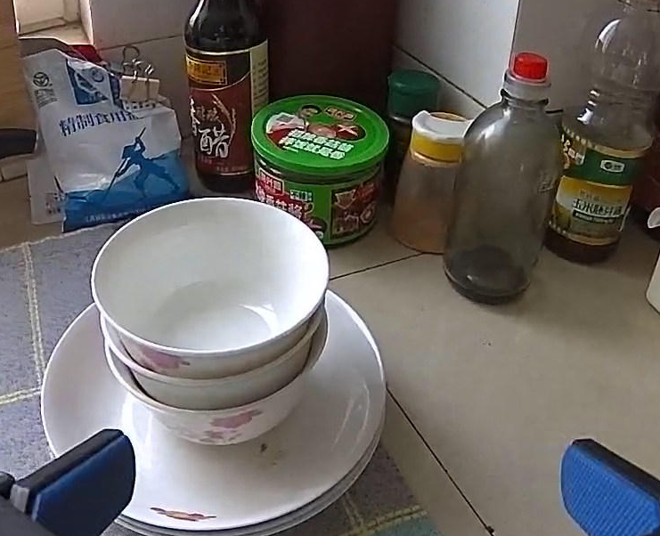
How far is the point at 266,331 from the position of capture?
0.33m

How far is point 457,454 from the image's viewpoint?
0.36 metres

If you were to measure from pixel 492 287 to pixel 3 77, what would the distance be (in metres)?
0.41

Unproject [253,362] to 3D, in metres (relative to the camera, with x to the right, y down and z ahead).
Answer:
(-0.032, 0.040, 0.274)

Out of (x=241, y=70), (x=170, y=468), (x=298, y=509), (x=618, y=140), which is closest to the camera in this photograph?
(x=298, y=509)

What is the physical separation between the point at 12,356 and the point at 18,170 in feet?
0.81

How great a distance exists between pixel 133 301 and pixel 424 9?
346mm

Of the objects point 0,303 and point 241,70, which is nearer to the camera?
point 0,303

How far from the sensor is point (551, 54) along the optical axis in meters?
0.43

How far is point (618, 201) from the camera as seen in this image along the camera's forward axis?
0.46 meters

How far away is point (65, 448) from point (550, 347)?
0.31 meters

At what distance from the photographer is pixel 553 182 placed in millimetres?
396

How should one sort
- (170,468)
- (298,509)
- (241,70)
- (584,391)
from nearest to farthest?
(298,509) → (170,468) → (584,391) → (241,70)

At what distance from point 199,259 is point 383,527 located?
0.543 feet

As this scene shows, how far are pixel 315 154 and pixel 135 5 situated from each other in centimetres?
23.6

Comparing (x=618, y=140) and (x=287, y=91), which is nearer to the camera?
(x=618, y=140)

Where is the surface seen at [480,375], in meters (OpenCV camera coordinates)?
(0.094, 0.067, 0.404)

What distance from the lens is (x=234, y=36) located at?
481 mm

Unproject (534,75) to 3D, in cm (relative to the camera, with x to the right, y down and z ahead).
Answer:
(12.0, -11.5, 36.7)

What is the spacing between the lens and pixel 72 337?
1.152 feet

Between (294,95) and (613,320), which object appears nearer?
(613,320)

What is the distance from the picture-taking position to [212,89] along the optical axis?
1.631 ft

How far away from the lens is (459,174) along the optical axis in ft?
1.42
